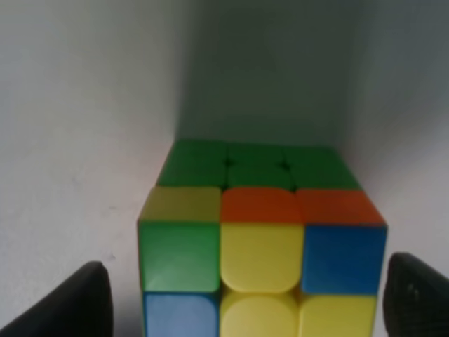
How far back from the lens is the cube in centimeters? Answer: 10.2
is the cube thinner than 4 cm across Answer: Yes.
